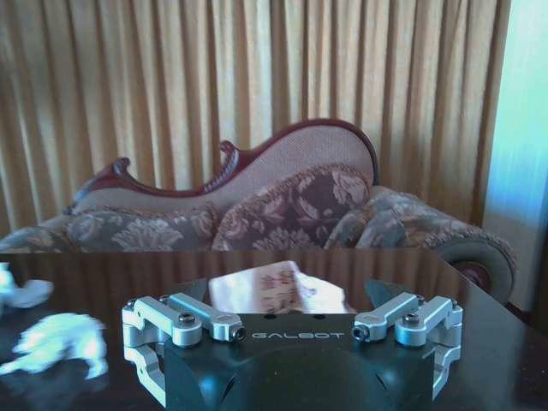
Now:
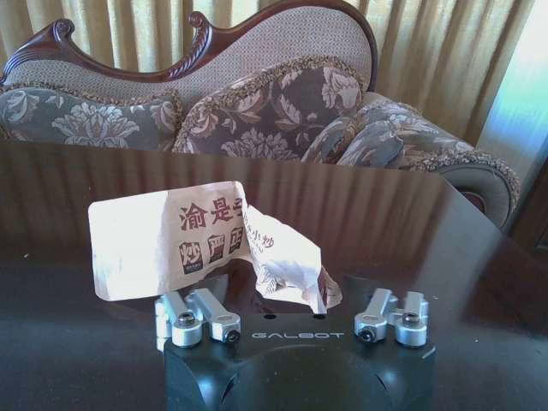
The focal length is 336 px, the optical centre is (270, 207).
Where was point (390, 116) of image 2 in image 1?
[394, 205]
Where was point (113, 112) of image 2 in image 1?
[161, 224]
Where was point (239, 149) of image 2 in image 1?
[268, 246]
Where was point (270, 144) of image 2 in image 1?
[294, 239]
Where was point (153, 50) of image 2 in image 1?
[189, 172]
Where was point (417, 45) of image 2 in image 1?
[410, 143]
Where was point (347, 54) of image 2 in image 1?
[350, 159]
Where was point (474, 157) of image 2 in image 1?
[467, 232]
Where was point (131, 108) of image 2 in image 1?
[175, 220]
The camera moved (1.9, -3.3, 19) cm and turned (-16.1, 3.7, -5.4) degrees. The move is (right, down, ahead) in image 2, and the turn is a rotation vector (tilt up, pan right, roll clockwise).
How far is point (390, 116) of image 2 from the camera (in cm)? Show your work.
In image 1: (394, 205)
Lens distortion: small
With the camera's turn undone = (394, 205) rotated by (16.1, -3.7, 5.4) degrees = (378, 120)
Shift in x = 378 - 390 = -12 px
Pixels from centre = 378 - 270 = 108 px
Depth = (focal length * move right - pixels from centre * move ahead) / shift = (336 * 1.9 - 108 * 19) / (-12) = (638.4 - 2052) / (-12) = -1413.6 / (-12) = 117.8 cm
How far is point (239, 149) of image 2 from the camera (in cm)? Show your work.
In image 1: (268, 246)
Lens distortion: small
With the camera's turn undone = (268, 246) rotated by (16.1, -3.7, 5.4) degrees = (247, 150)
Shift in x = 247 - 239 = 8 px, too small to triangulate
Depth by eye ~ 131.3 cm
